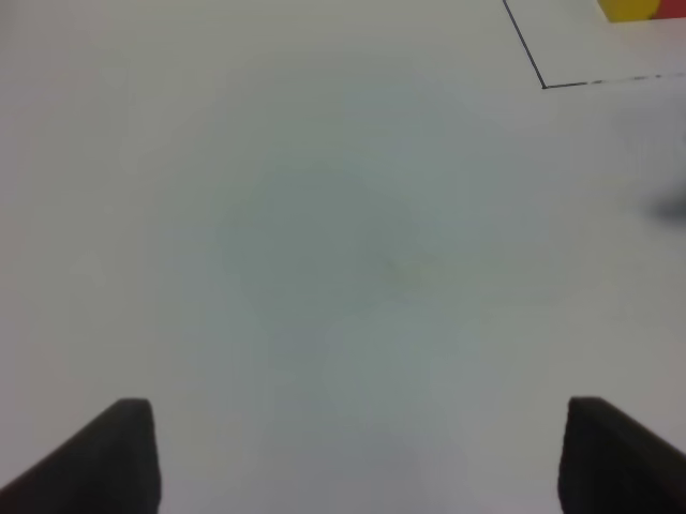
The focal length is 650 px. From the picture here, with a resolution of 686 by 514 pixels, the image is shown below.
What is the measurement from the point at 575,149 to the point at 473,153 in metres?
0.075

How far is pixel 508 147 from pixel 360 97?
12.3 centimetres

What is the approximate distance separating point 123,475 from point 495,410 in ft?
0.931

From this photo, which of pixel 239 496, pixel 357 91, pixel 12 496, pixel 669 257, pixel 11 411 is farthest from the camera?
pixel 357 91

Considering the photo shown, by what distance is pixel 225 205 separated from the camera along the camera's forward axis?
0.452m

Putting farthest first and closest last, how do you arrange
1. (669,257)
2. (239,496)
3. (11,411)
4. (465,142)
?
1. (465,142)
2. (669,257)
3. (11,411)
4. (239,496)

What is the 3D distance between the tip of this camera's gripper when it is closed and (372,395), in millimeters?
244

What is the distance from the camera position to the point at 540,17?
581mm

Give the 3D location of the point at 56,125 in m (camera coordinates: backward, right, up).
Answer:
(-0.500, -0.223, 0.103)

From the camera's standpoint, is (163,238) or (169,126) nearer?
(163,238)

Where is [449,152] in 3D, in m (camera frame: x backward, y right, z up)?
(-0.481, 0.074, 0.080)

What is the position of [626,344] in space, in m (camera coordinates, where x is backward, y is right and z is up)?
(-0.383, 0.162, -0.049)

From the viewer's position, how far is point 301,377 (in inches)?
14.59

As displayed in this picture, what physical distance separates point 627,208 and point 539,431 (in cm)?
18.1

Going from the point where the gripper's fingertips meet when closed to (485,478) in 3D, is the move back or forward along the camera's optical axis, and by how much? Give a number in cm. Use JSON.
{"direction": "forward", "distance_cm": 21.1}

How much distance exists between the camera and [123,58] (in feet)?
1.808

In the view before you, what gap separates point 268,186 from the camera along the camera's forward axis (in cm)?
46.2

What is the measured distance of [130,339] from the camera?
38.6 cm

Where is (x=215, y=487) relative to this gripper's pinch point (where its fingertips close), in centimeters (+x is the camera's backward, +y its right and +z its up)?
(-20.8, -7.1, -8.5)

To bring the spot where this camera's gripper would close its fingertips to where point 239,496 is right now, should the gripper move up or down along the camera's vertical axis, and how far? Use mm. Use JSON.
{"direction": "down", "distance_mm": 88}

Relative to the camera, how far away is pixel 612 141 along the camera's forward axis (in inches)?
19.11

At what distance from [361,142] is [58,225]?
220mm

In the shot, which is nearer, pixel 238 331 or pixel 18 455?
pixel 18 455

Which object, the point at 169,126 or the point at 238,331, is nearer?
the point at 238,331

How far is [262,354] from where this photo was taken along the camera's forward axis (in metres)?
0.379

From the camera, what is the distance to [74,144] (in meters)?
0.488

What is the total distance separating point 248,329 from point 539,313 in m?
0.177
